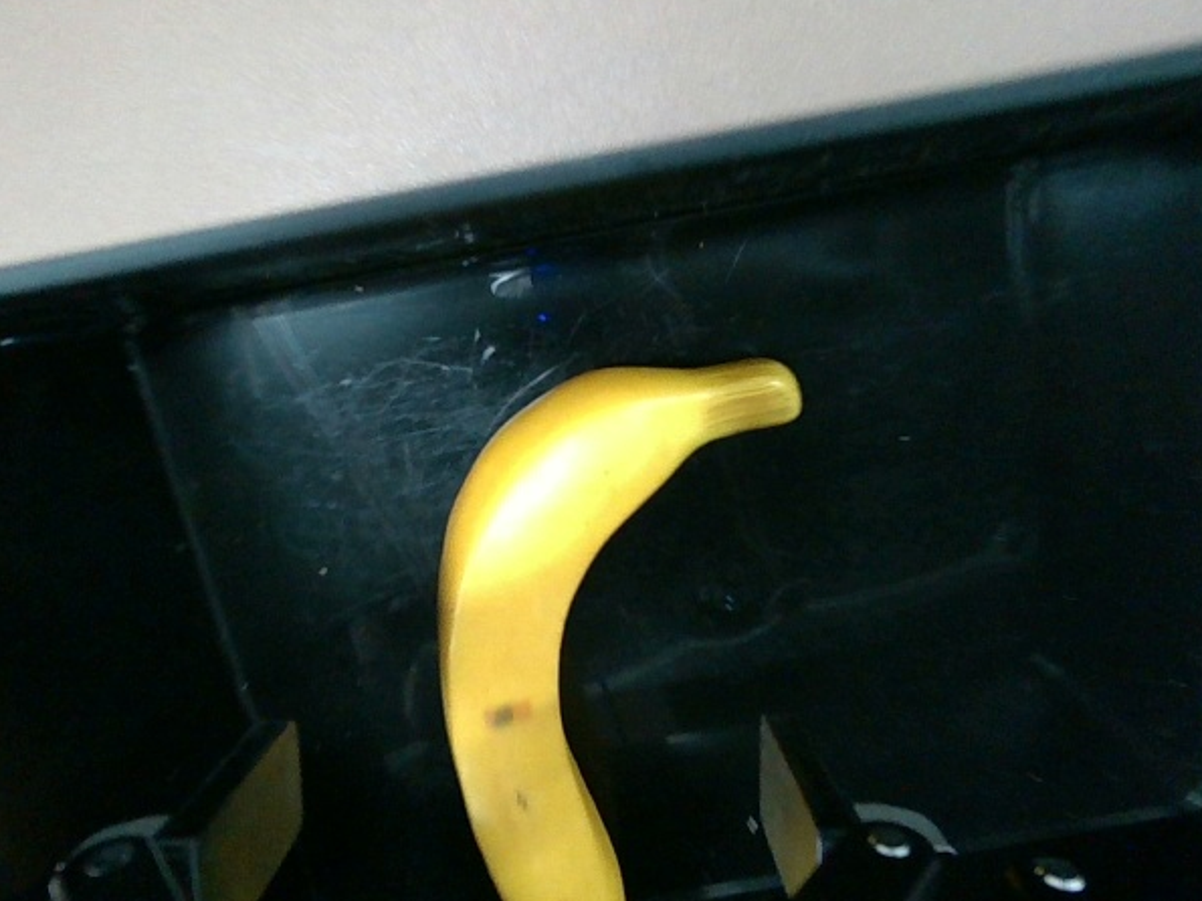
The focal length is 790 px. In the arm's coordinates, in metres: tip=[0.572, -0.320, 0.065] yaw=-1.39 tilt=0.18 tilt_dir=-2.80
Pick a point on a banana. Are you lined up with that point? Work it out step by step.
Banana: at (528, 615)
Going straight down, the gripper lands at: (538, 654)
Offset right in the picture ~ -0.002 m
Offset up in the picture ~ 0.012 m
Picture right, in the arm's axes = (cos(yaw), sin(yaw)) = (cos(-1.39), sin(-1.39)) = (0.180, -0.984)
Picture up, in the arm's axes = (-sin(yaw), cos(yaw)) = (0.984, 0.180)
Move = offset right * picture right + offset up * picture up = -0.002 * (0.180, -0.984) + 0.012 * (0.984, 0.180) = (0.011, 0.004) m
Goal = tip + move = (0.572, -0.320) + (0.011, 0.004) = (0.583, -0.316) m
Distance to move = sqrt(0.011**2 + 0.004**2) = 0.012 m
Lined up (within 0.02 m)? 0.012 < 0.02, so yes
